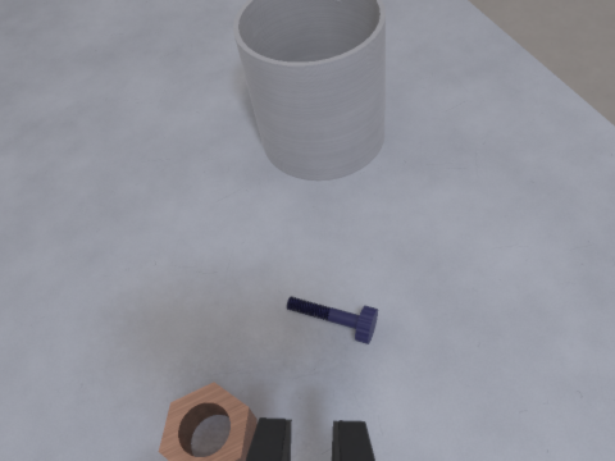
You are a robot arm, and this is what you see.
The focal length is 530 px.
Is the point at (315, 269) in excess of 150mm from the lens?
yes

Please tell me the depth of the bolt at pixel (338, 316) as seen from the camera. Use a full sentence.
In camera coordinates, the bolt at pixel (338, 316) has a depth of 277mm.

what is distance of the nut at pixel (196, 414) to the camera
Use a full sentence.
The nut at pixel (196, 414) sits 258mm from the camera.

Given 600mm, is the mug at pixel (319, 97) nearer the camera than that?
yes

